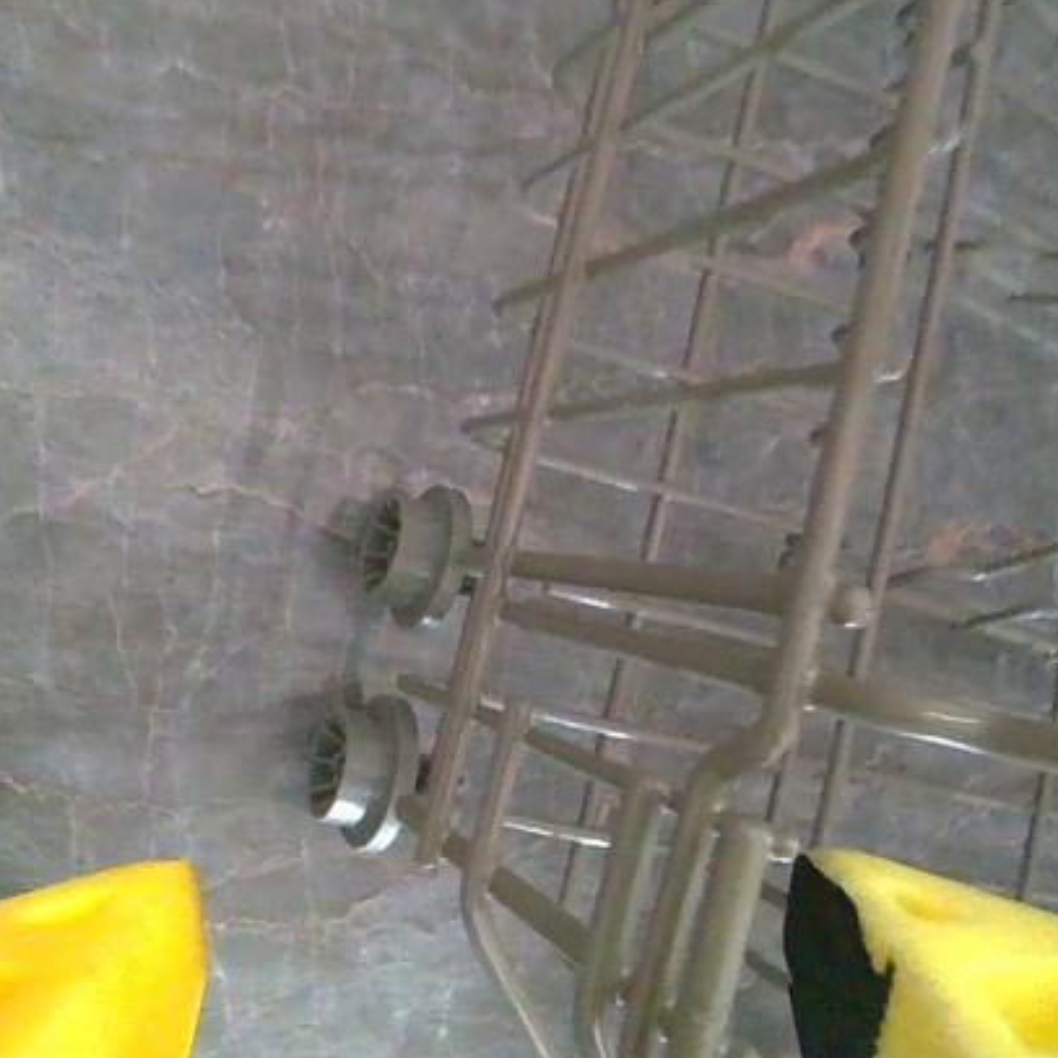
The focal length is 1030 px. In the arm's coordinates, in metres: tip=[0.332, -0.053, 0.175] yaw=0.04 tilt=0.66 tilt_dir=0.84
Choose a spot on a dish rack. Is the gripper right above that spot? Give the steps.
Dish rack: at (817, 224)
Where the gripper would land: (166, 681)
Error right in the picture ≈ 0.201 m
Error up in the picture ≈ 0.129 m
Picture right, in the arm's axes = (cos(yaw), sin(yaw)) = (cos(0.04), sin(0.04)) = (0.999, 0.040)
Picture up, in the arm's axes = (-sin(yaw), cos(yaw)) = (-0.040, 0.999)
Move = error right × picture right + error up × picture up = 0.201 × (0.999, 0.040) + 0.129 × (-0.040, 0.999) = (0.196, 0.137) m
New position = tip + move = (0.332, -0.053) + (0.196, 0.137) = (0.528, 0.084) m
Length of the move = √(0.196² + 0.137²) = 0.239 m
Lined up (within 0.02 m)? 0.239 ≥ 0.02, so no
